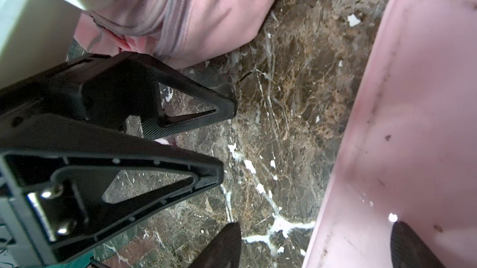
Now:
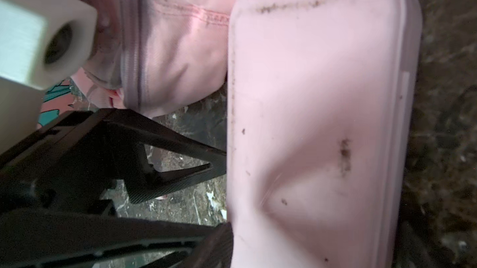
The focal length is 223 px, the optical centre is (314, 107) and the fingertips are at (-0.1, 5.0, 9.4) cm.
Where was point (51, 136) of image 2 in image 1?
[85, 63]
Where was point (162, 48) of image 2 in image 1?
out of view
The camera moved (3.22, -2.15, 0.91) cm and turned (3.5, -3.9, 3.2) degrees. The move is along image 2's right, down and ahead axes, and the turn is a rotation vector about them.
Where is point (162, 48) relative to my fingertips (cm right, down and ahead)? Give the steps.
Match in image 1: out of view, so can't triangulate
Estimated depth: about 12.3 cm
Right of the camera: about -8.4 cm
Down from the camera: about -3.1 cm
Offset = (right, down, depth) - fingertips = (-8.4, -3.1, 12.3) - (-0.1, 5.0, 9.4) = (-8.3, -8.1, 2.9) cm
If I closed now, would that point be between the fingertips? no
